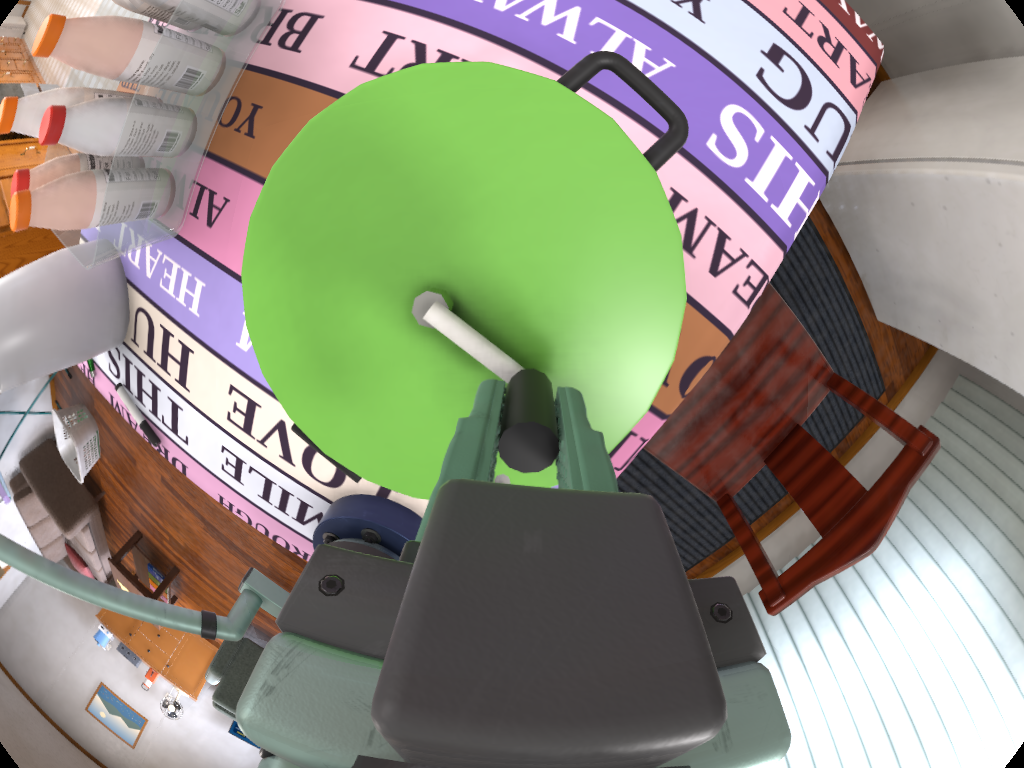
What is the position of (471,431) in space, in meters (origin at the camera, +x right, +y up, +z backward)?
(-0.013, -0.016, -0.122)

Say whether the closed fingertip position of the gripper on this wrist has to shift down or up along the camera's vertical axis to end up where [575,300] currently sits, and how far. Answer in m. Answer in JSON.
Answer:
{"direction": "up", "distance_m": 0.047}

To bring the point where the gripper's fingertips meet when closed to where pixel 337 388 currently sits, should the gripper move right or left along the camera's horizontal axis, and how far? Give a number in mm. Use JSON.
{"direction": "left", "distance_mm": 109}

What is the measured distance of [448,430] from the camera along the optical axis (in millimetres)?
208

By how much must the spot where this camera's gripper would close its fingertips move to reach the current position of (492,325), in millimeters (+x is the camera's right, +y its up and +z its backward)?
(-17, 36, -15)

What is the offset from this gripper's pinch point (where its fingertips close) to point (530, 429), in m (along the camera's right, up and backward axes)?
(-0.002, -0.008, 0.040)

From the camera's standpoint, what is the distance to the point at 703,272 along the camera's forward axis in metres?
0.312

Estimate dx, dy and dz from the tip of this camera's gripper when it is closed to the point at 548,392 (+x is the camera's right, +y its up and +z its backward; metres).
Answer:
(0.008, 0.004, 0.010)

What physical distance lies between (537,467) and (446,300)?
87 mm

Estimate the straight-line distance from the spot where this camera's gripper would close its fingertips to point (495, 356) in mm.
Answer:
26

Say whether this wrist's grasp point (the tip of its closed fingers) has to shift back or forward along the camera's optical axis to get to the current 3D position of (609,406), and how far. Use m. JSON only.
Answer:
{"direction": "forward", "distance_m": 0.029}

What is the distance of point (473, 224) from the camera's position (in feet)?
0.539

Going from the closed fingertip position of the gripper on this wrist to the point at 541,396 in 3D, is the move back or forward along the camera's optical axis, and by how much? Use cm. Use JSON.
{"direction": "back", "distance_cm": 1.9}

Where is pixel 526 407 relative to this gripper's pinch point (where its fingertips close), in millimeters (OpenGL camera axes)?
(-3, -1, 30)

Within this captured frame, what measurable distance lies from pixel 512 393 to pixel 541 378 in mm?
18

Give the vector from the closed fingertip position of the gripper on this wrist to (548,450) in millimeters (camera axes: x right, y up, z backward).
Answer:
(5, -16, 37)

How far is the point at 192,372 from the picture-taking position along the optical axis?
15.06 inches

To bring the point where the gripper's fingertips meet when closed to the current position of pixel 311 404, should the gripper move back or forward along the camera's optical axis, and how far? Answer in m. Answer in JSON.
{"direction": "forward", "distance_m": 0.038}

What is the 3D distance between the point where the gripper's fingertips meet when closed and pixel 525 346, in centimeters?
3.2

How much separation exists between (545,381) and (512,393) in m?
0.019
